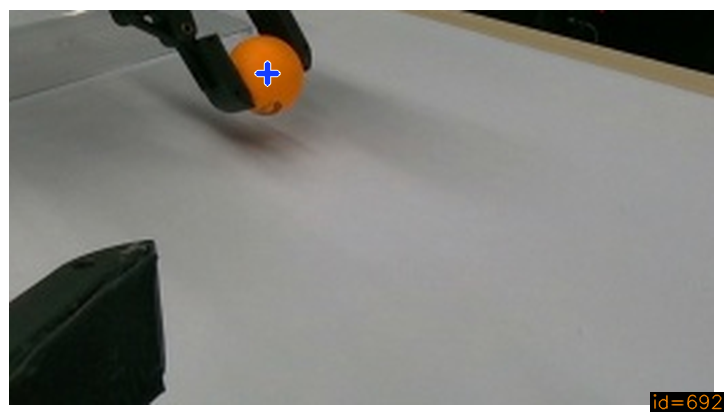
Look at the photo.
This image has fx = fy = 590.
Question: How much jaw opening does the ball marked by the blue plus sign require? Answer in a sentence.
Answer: The ball marked by the blue plus sign measures 3.0cm across.

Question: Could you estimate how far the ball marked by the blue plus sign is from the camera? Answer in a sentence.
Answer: The distance from the camera to the ball marked by the blue plus sign is 28.9cm.

